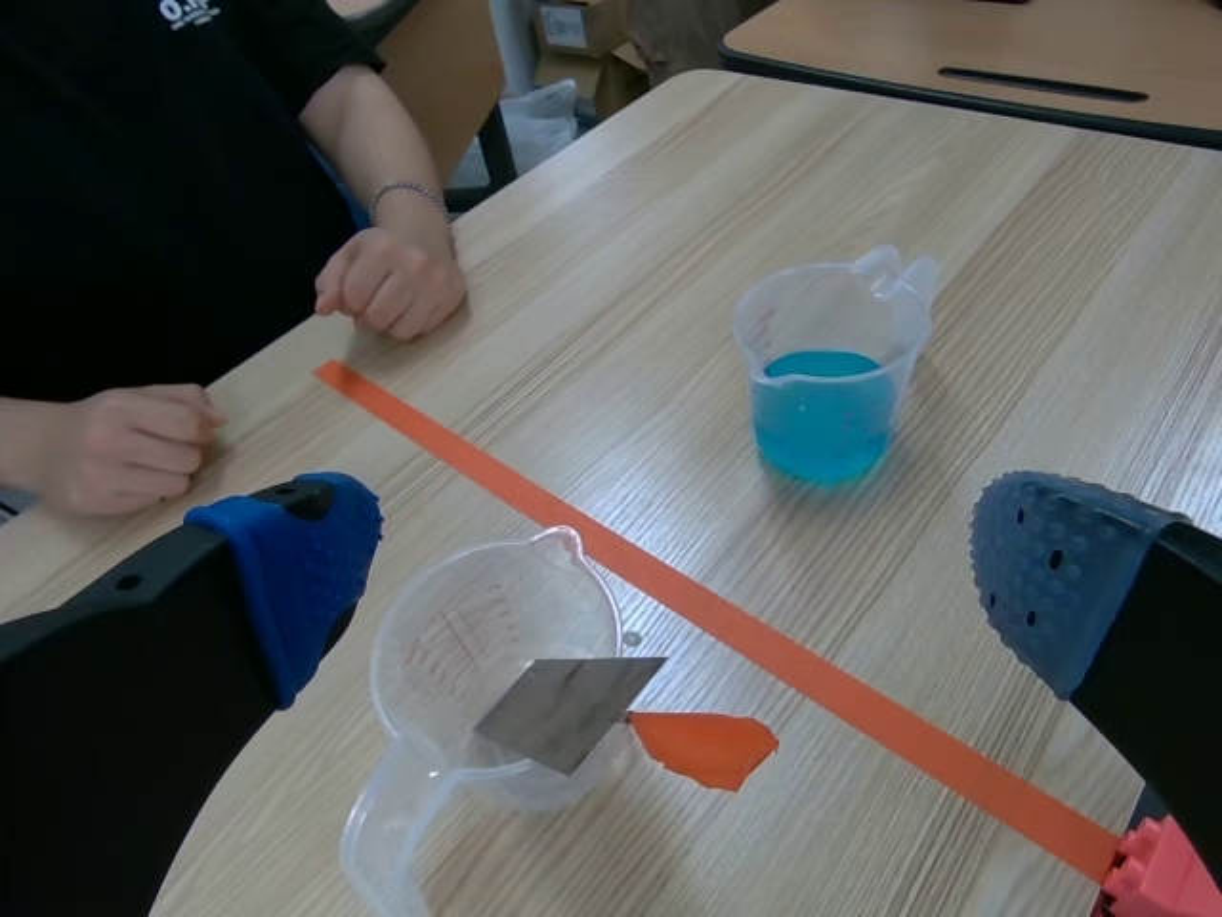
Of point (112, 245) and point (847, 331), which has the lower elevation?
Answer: point (847, 331)
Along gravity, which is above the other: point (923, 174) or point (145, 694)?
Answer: point (145, 694)
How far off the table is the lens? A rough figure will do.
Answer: 33 cm
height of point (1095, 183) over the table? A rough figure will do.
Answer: 0 cm
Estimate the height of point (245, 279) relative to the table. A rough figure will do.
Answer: 4 cm
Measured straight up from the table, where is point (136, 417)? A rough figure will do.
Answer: 6 cm
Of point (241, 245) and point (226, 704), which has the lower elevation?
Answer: point (241, 245)
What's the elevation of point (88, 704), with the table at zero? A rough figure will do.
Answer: 27 cm
